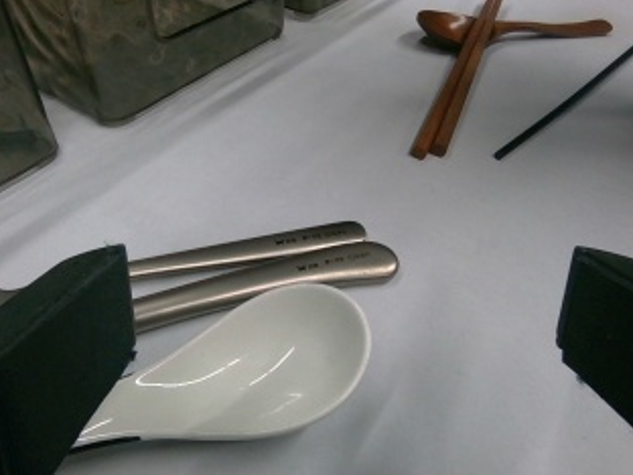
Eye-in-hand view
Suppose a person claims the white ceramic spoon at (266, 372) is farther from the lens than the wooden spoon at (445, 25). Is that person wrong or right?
Wrong.
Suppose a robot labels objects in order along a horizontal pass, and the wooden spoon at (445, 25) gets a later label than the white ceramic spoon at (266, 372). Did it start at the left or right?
Left.
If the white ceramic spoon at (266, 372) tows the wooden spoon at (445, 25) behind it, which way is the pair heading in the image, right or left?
Left.
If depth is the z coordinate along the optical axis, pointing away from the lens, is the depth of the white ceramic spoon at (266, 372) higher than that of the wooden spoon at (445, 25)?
No.
